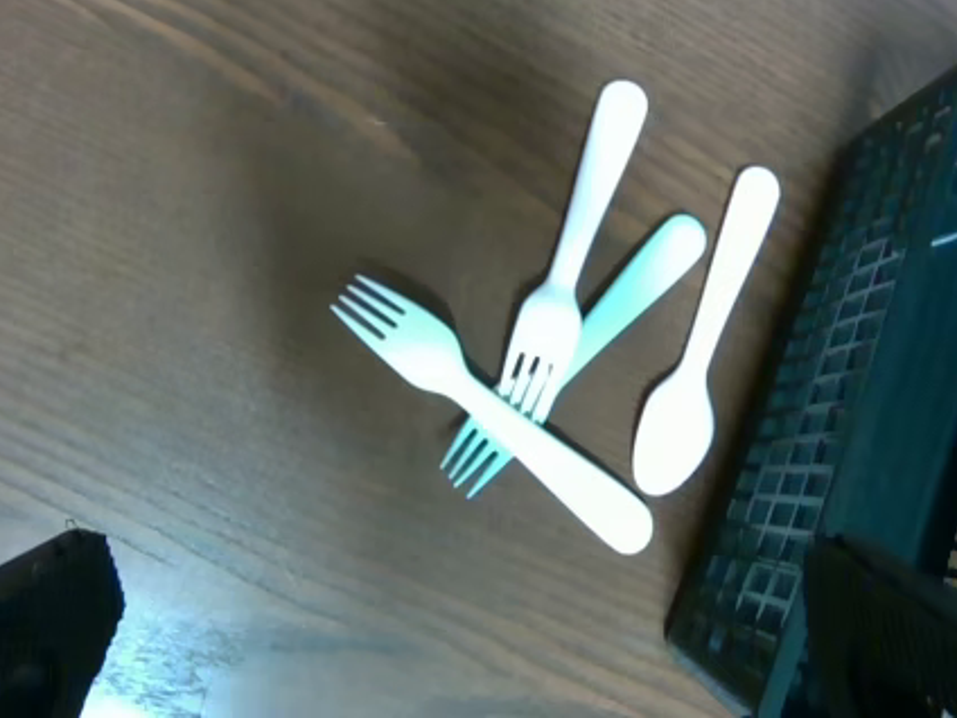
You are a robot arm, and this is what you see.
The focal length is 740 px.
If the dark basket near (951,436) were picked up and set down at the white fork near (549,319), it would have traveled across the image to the left.
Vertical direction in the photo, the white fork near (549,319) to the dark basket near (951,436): down.
